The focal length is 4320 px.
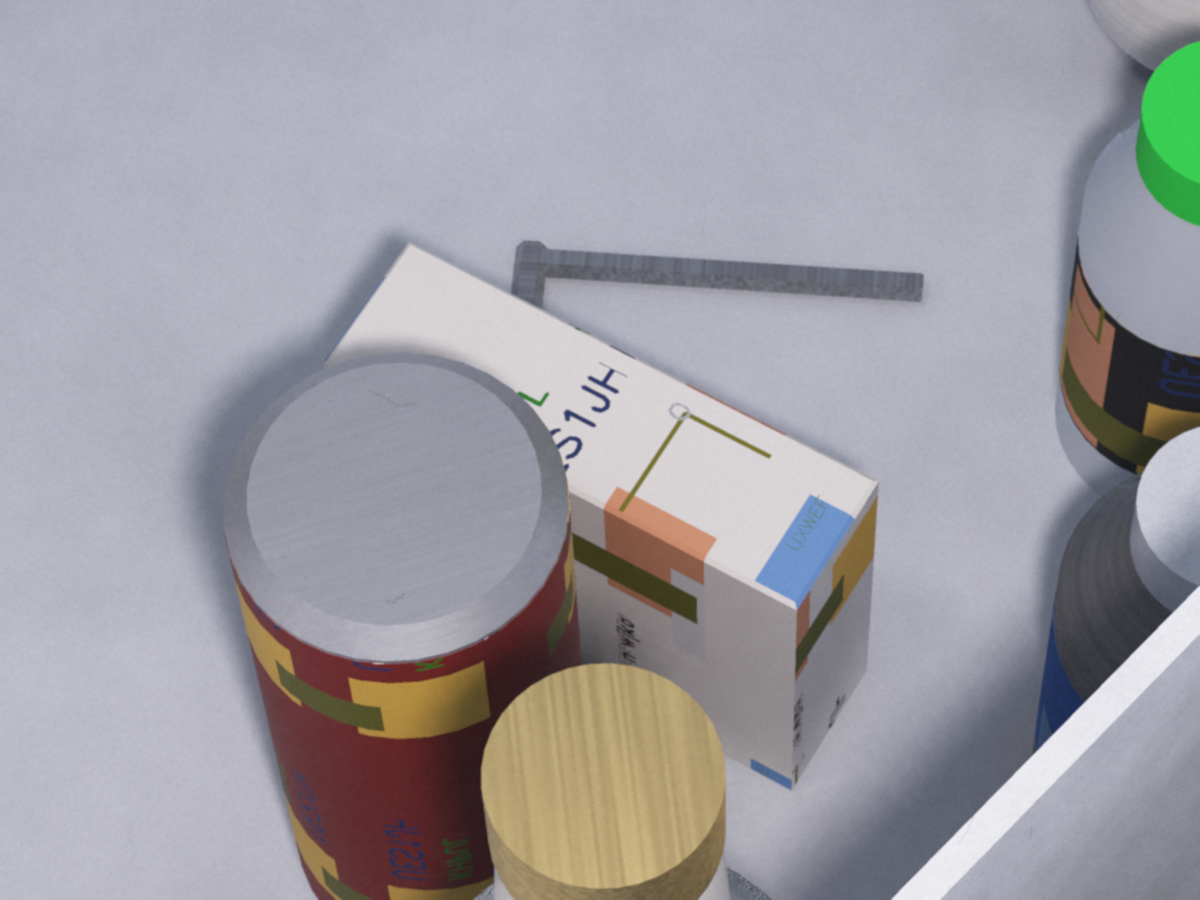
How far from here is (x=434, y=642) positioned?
2.126ft

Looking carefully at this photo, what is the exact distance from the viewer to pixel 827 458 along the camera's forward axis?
2.371ft

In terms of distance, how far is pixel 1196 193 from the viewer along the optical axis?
2.344 feet

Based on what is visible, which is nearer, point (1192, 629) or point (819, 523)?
point (1192, 629)

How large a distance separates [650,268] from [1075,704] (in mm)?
146

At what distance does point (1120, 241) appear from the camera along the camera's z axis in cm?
73.7

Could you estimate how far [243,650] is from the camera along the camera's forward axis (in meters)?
0.794

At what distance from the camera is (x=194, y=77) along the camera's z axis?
33.56 inches

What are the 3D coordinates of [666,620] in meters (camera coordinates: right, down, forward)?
(0.011, 0.029, 0.744)

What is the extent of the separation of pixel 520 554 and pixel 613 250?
18.8 centimetres

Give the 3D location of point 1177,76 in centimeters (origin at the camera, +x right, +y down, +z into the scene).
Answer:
(9.6, -6.2, 72.1)

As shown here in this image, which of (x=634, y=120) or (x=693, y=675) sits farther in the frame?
(x=634, y=120)

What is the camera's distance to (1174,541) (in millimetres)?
681

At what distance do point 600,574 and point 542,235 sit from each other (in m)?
0.110

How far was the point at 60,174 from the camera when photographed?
2.765 ft

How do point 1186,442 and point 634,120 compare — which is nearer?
point 1186,442

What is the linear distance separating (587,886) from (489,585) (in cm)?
13.2
